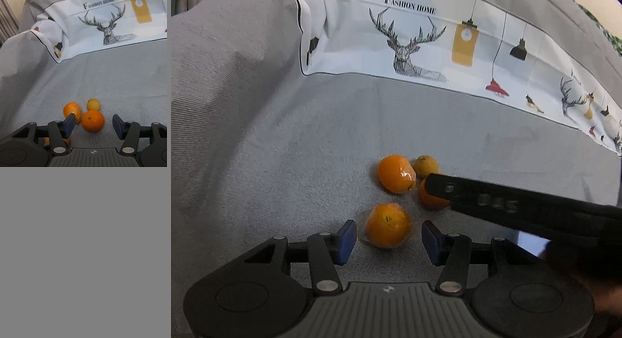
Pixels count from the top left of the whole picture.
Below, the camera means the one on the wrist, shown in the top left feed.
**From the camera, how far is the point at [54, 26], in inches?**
17.7 inches or so.

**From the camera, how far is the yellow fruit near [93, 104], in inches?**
8.0 inches or so.

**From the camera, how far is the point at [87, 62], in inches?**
13.7 inches or so.

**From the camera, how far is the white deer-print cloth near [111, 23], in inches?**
16.3 inches or so.

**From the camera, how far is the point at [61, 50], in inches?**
18.6 inches or so.

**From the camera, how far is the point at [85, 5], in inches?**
15.9 inches or so.

